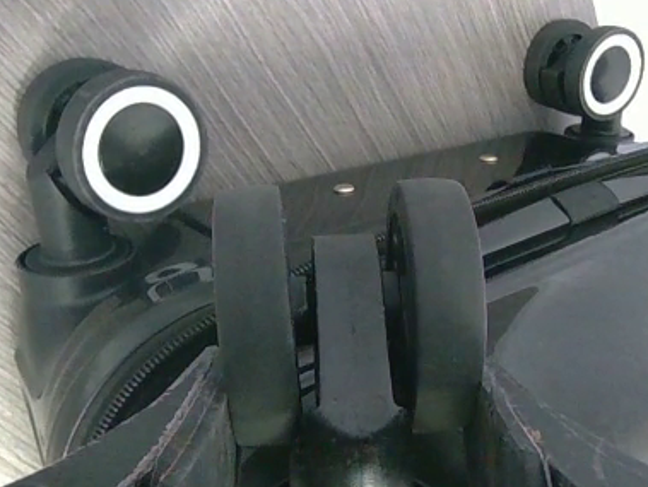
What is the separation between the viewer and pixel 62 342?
240 millimetres

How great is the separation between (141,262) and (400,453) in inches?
6.49

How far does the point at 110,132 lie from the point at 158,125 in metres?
0.02

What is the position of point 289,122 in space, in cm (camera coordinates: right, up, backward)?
(-1.6, 5.9, -33.6)

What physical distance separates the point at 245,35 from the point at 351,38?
0.06 meters

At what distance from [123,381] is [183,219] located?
10.2 cm

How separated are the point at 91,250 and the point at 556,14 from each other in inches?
12.57

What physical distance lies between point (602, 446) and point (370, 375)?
1.79 inches

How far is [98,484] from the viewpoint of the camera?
0.08 meters

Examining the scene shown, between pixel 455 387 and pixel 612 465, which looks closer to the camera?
pixel 612 465

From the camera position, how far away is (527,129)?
43.7 cm

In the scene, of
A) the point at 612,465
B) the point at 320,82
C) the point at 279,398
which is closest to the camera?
the point at 612,465

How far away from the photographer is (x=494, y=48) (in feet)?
1.30

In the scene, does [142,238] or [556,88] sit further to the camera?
[556,88]

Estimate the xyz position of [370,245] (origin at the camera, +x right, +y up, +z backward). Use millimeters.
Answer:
(10, 0, -138)

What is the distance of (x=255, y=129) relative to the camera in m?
0.33

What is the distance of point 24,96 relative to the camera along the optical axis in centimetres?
26.4

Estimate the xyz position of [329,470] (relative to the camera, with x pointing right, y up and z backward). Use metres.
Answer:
(0.001, -0.041, -0.119)

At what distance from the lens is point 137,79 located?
0.24m

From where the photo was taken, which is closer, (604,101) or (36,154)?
(36,154)

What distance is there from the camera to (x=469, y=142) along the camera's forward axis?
1.338ft

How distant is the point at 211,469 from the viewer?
102mm

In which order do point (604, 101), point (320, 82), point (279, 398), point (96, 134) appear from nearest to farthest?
point (279, 398) < point (96, 134) < point (320, 82) < point (604, 101)
